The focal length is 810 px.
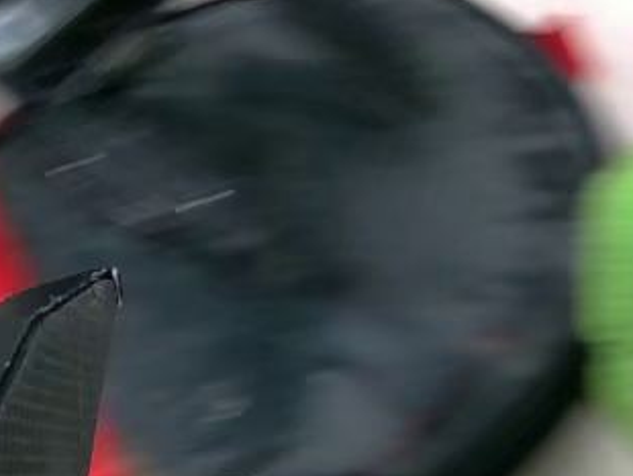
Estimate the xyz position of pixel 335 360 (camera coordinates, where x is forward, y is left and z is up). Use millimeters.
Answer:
(191, -5, -29)

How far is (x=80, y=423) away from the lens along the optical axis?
8.9 cm

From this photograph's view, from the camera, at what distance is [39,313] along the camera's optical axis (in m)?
0.08

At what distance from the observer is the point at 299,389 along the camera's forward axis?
187mm

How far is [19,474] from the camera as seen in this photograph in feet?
0.23

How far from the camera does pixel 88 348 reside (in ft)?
0.31

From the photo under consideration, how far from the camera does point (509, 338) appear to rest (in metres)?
0.20

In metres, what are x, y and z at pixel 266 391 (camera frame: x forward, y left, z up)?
(0.185, 0.011, -0.035)

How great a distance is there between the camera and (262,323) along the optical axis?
0.19 meters

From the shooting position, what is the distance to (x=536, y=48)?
0.24m

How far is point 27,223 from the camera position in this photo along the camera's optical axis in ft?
0.69

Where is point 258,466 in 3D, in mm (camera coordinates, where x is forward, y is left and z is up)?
(179, 13, -51)
